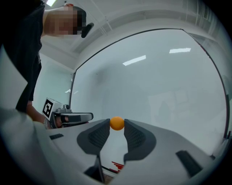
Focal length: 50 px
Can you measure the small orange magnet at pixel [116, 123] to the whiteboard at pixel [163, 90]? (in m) 0.193 m
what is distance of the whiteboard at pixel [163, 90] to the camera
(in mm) 163 mm
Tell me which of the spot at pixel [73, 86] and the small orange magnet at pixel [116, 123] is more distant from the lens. the spot at pixel [73, 86]
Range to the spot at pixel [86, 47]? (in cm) 170.4 cm
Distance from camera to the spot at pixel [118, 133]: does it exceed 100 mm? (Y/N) Y
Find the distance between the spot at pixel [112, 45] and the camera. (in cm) 35.6 cm
